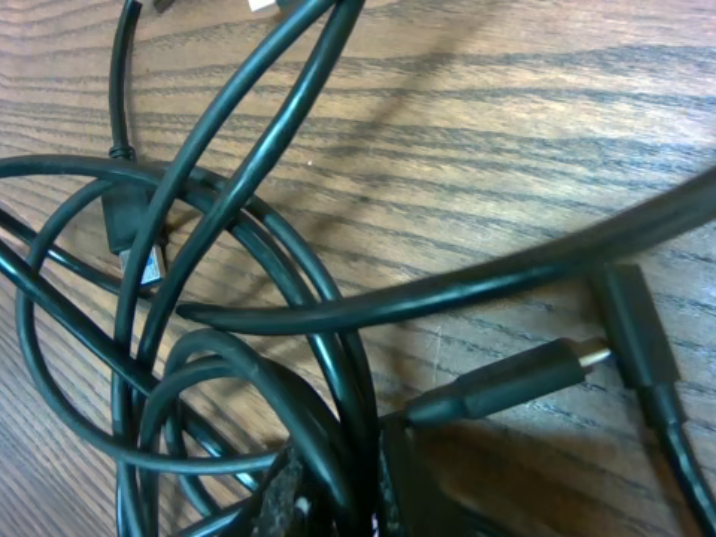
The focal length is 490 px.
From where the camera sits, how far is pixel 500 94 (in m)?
0.114

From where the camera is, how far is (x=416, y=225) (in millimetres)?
118

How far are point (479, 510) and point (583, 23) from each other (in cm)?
11.0

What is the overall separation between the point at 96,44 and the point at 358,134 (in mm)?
130

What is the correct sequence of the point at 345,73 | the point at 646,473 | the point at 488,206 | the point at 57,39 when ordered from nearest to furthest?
the point at 646,473, the point at 488,206, the point at 345,73, the point at 57,39

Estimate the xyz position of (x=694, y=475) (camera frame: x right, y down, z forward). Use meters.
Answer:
(0.060, 0.037, 0.086)

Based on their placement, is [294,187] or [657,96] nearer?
[657,96]

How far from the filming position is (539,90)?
0.109 metres

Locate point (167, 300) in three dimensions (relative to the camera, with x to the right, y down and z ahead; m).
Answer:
(-0.045, 0.008, 0.114)

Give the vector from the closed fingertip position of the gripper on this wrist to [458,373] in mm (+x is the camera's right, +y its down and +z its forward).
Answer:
(22, -11, 14)

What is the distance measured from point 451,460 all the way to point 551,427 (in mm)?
23

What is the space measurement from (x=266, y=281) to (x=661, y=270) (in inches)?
3.75

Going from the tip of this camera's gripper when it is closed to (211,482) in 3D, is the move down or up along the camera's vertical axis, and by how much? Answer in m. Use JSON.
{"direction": "down", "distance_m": 0.025}

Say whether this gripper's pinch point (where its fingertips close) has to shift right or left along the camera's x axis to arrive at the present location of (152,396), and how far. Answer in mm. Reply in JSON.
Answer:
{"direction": "left", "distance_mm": 49}

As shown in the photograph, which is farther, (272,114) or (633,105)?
(272,114)

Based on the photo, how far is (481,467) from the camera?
0.340ft

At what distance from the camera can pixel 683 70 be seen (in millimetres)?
97

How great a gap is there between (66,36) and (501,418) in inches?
8.70

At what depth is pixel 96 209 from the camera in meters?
0.173

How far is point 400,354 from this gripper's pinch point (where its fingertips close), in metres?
0.027

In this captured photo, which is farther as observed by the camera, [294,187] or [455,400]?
[294,187]

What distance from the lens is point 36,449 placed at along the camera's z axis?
0.170 metres

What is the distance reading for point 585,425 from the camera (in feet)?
0.315

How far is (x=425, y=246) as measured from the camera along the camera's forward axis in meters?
0.116

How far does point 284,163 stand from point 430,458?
88 millimetres

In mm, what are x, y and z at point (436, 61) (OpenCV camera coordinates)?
(20, -52, 122)

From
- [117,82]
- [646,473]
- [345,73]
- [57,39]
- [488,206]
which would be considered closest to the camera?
[646,473]
